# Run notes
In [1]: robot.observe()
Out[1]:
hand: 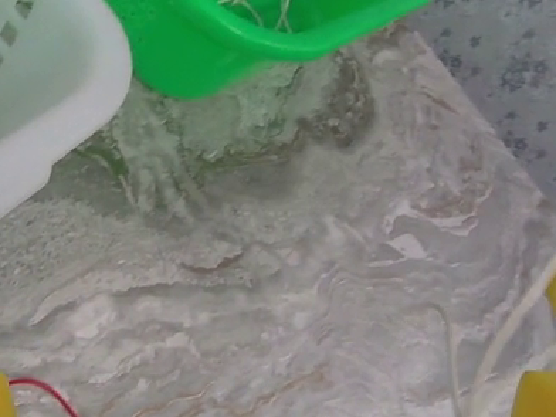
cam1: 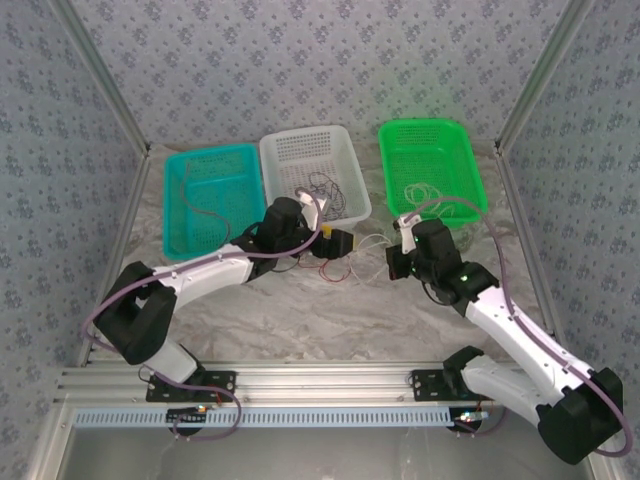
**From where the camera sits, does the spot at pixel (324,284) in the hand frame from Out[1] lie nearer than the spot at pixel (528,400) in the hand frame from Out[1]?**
no

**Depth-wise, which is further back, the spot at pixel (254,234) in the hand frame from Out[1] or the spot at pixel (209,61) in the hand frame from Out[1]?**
Farther: the spot at pixel (254,234) in the hand frame from Out[1]

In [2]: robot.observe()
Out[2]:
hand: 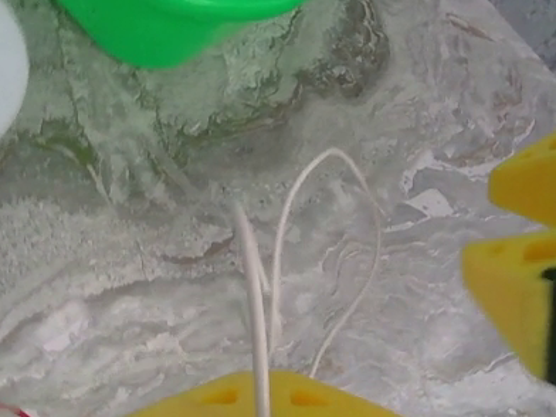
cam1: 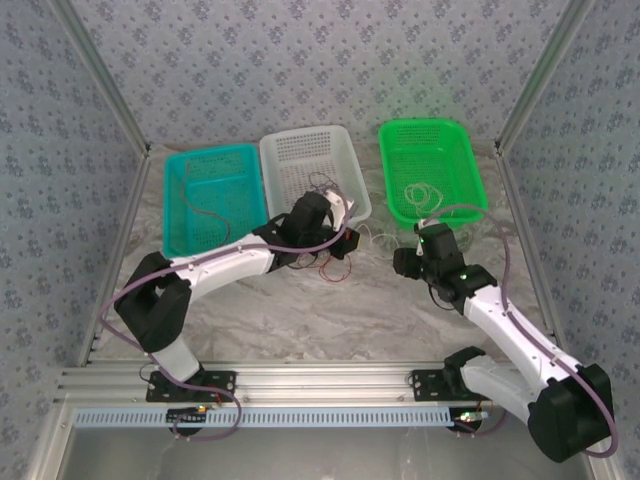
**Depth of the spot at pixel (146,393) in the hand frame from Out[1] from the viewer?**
Its depth is about 24.8cm.

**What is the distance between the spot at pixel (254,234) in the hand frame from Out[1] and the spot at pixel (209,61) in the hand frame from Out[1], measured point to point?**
Close to 10.2cm.

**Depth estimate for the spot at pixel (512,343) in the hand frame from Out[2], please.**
Its depth is about 15.8cm.

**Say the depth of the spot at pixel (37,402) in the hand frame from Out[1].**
Depth: 22.0cm.

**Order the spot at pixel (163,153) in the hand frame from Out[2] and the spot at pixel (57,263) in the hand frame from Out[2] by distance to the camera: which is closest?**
That would be the spot at pixel (57,263) in the hand frame from Out[2].

